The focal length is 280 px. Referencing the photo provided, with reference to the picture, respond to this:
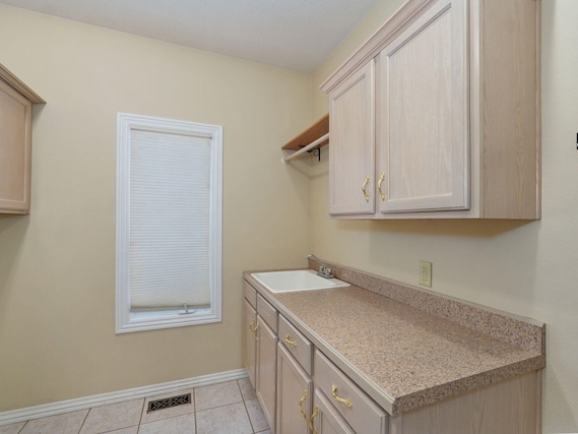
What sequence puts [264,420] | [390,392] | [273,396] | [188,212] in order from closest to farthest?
[390,392] → [273,396] → [264,420] → [188,212]

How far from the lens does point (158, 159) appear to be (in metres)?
2.20

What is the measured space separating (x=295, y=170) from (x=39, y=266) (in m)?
1.99

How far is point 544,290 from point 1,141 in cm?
263

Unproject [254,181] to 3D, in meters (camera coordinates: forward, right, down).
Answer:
(2.44, -0.29, -0.31)

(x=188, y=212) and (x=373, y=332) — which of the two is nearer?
(x=373, y=332)

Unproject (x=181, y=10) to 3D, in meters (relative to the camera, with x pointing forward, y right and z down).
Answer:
(1.85, -0.70, -1.35)

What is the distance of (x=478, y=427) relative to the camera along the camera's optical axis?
0.78m

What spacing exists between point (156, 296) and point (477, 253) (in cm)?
214

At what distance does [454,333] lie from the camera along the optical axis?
104 centimetres

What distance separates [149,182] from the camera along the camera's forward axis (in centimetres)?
217

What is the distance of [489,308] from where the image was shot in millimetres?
1049

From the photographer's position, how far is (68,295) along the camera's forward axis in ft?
6.47

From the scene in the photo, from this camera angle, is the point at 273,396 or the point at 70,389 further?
the point at 70,389

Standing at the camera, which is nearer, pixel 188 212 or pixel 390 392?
pixel 390 392

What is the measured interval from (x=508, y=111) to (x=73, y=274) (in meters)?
2.56

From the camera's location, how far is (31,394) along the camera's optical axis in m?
1.89

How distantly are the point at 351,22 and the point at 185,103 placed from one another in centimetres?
138

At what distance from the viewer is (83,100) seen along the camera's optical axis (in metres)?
2.00

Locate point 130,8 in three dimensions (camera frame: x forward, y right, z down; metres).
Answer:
(1.85, -1.03, -1.36)

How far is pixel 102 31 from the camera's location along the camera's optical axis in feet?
6.71

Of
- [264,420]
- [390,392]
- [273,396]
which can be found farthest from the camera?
[264,420]

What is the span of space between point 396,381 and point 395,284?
2.78 ft
